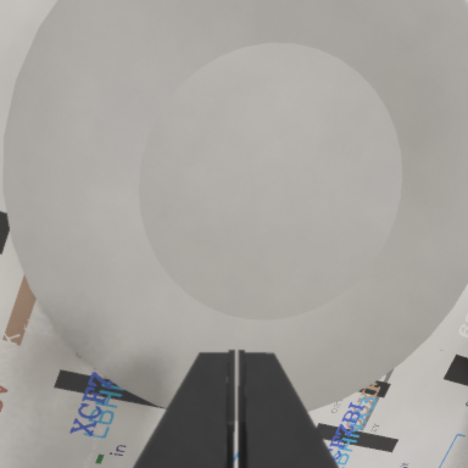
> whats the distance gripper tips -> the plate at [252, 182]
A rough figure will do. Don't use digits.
eleven centimetres
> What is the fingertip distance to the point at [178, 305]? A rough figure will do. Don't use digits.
ten centimetres
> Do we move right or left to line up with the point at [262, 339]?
right
